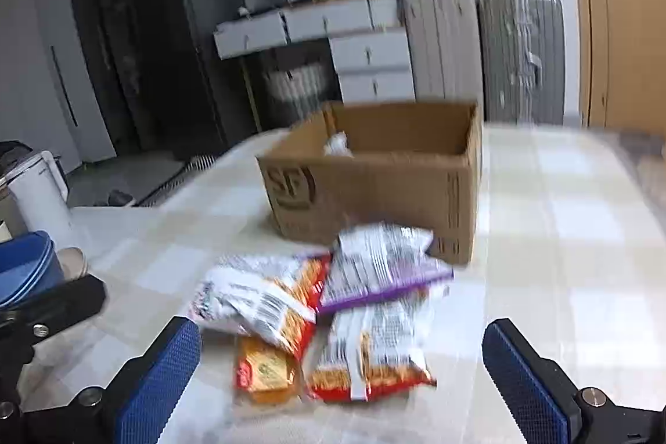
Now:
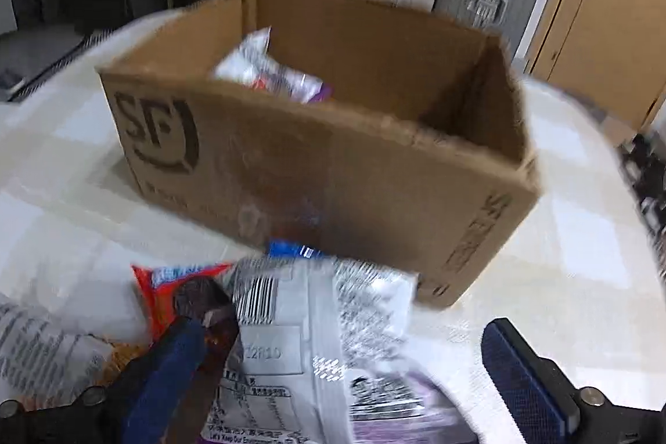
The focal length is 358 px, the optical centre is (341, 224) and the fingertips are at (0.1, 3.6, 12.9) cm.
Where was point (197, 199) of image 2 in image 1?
[315, 222]
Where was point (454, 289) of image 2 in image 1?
[464, 244]
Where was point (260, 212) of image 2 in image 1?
[350, 219]
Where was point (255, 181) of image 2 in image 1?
[345, 201]
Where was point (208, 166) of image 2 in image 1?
[321, 200]
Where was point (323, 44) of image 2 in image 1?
[380, 136]
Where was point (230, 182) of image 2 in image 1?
[333, 205]
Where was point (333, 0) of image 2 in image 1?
[379, 109]
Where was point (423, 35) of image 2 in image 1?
[435, 117]
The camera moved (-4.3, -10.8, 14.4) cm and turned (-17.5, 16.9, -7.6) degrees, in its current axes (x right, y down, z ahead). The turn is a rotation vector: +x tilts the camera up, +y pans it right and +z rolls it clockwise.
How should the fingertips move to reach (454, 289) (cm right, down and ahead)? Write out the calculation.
Same point in image 1: (464, 244)
Lens distortion: small
With the camera's turn undone = (464, 244) rotated by (17.5, -16.9, 7.6) degrees = (359, 143)
Parallax in y = 143 − 289 = -146 px
Pixels from centre = 143 − 224 = -81 px
Depth = (focal length × move down − pixels from centre × move ahead) ÷ parallax = (358 × (-10.8) − (-81) × 14.4) ÷ (-146) = (-3866.4 − (-1166.4)) ÷ (-146) = -2700 ÷ (-146) = 18.5 cm
Right of the camera ≈ 6.1 cm
Down from the camera ≈ 3.5 cm
From the fingertips = (right, down, depth) − fingertips = (6.1, 3.5, 18.5) − (0.1, 3.6, 12.9) = (6.0, -0.1, 5.6) cm
Between the fingers? no
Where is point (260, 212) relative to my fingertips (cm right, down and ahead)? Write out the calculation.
Same point in image 1: (350, 219)
Lens distortion: small
With the camera's turn undone = (350, 219) rotated by (17.5, -16.9, 7.6) degrees = (247, 97)
Parallax in y = 97 − 212 = -115 px
Pixels from centre = 97 − 224 = -127 px
Depth = (focal length × move down − pixels from centre × move ahead) ÷ parallax = (358 × (-10.8) − (-127) × 14.4) ÷ (-115) = (-3866.4 − (-1828.8)) ÷ (-115) = -2037.6 ÷ (-115) = 17.7 cm
Right of the camera = (x − centre x) × depth ÷ focal length = (260 − 341) × 17.7 ÷ 358 = -4.0 cm
Down from the camera = (y − centre y) × depth ÷ focal length = (212 − 224) × 17.7 ÷ 358 = -0.6 cm
From the fingertips = (right, down, depth) − fingertips = (-4.0, -0.6, 17.7) − (0.1, 3.6, 12.9) = (-4.1, -4.2, 4.8) cm
Between the fingers? no
